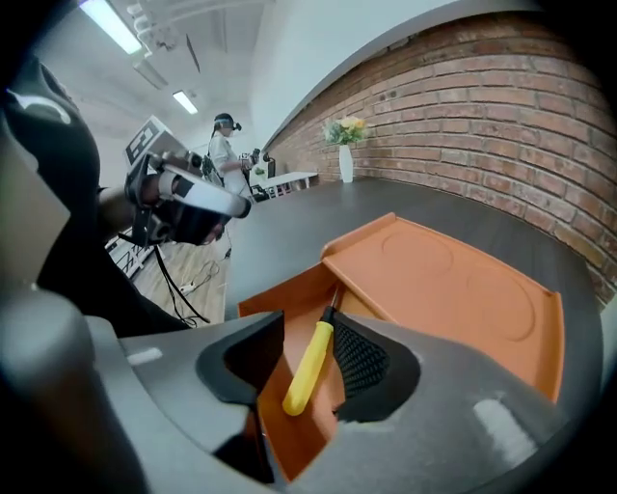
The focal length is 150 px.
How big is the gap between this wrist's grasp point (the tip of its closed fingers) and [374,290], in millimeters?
67

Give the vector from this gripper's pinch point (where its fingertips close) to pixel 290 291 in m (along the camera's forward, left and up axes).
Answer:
(0.065, 0.016, -0.003)

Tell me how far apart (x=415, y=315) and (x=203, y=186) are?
212 mm

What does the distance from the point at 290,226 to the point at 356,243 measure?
0.925 feet

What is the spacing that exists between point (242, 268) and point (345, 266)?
0.237 metres

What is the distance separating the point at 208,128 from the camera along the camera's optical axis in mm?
2958

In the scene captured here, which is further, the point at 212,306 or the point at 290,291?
the point at 212,306

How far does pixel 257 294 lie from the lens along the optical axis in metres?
0.154

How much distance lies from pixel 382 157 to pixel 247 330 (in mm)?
928

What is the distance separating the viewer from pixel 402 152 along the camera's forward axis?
569mm

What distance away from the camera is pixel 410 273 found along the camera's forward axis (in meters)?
0.123

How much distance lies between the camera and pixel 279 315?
8.9 cm

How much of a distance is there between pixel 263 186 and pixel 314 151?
0.632 meters

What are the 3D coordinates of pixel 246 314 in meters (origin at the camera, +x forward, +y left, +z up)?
(0.147, 0.071, -0.077)

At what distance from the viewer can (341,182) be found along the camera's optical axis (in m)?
0.815

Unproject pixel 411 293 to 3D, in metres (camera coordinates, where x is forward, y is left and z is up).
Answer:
(0.107, -0.087, -0.042)

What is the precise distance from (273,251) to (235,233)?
0.228m

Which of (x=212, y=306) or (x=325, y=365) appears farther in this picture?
(x=212, y=306)

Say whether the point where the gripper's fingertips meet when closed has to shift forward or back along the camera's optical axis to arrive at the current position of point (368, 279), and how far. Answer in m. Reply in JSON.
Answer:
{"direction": "forward", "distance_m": 0.025}

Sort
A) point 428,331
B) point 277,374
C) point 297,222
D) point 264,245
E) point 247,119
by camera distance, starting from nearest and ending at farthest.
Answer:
point 428,331, point 277,374, point 264,245, point 297,222, point 247,119

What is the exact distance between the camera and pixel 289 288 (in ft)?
0.551

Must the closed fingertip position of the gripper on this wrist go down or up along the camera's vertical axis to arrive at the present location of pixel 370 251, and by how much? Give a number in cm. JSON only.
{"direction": "up", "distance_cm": 4.6}

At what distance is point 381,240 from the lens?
0.569 ft

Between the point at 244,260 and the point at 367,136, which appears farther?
the point at 367,136

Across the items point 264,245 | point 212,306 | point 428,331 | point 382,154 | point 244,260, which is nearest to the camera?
point 428,331

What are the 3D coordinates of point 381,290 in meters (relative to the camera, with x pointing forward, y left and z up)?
(0.118, -0.063, -0.040)

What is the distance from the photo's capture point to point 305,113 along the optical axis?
1.171 metres
